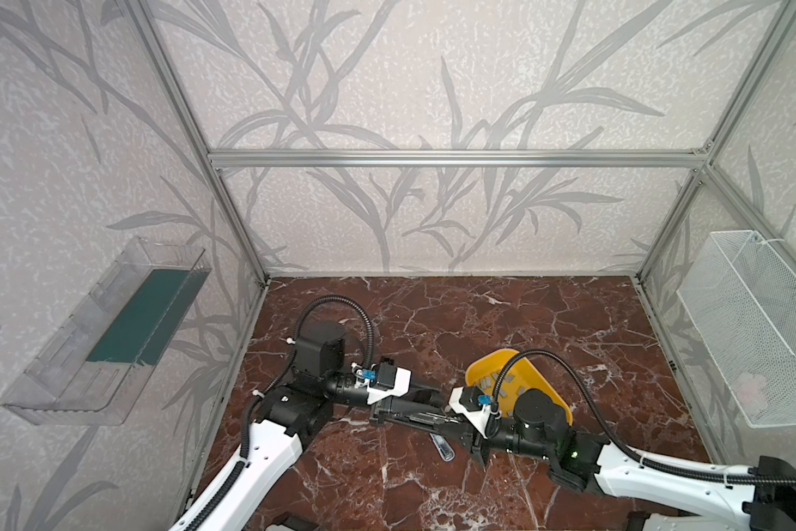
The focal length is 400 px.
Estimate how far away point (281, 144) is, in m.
0.95
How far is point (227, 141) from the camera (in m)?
0.94
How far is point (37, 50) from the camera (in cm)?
57.4
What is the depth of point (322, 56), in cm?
81.5
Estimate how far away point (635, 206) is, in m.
1.10
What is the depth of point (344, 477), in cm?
85.9
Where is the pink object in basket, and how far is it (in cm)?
(752, 389), 74.5 cm
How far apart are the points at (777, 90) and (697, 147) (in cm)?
18.1
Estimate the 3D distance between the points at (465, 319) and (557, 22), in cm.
69.8
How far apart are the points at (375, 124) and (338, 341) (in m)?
0.58
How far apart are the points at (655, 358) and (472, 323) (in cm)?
49.3
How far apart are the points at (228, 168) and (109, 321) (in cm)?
47.7
